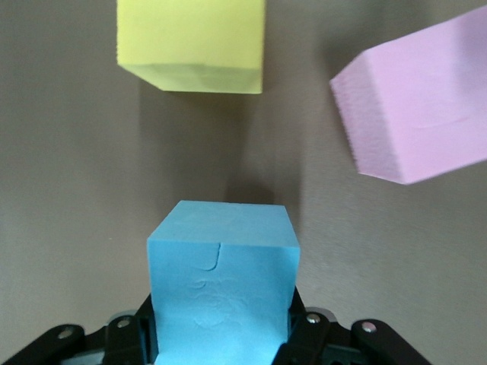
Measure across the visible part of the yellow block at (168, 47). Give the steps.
Actual span ≈ 6.2 cm
Endpoints: (116, 47), (263, 47)
Span in the image = 263 − 116 = 147 px
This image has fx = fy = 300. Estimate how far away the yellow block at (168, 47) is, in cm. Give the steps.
Depth = focal length × actual span ÷ span in the image = 300 × 6.2 ÷ 147 = 12.7 cm
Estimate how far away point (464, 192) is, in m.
0.18
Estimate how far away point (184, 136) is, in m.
0.18
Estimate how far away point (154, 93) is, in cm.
18.3
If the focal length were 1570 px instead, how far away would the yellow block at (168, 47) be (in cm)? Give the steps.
Depth = focal length × actual span ÷ span in the image = 1570 × 6.2 ÷ 147 = 66.2 cm
